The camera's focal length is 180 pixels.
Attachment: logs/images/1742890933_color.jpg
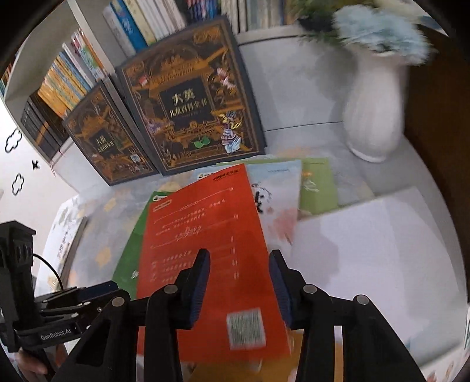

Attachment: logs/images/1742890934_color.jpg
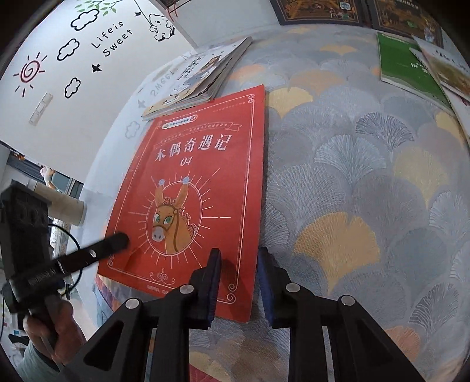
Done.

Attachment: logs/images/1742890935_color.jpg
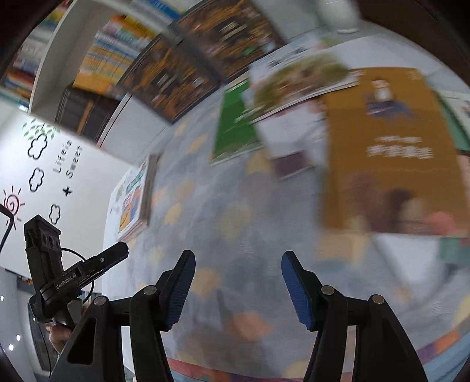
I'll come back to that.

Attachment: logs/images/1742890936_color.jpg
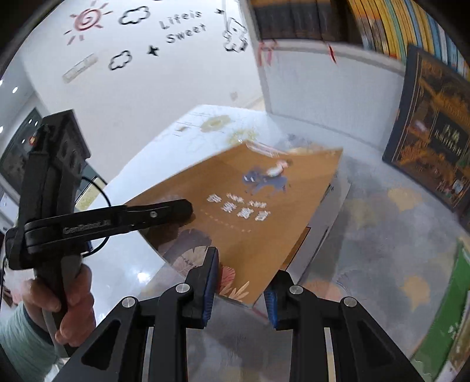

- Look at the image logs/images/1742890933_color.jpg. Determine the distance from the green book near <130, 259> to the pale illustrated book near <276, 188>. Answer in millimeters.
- 233 mm.
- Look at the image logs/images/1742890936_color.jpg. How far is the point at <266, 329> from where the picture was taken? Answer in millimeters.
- 157 mm.
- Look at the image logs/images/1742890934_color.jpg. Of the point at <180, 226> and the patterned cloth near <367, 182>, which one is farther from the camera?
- The point at <180, 226>.
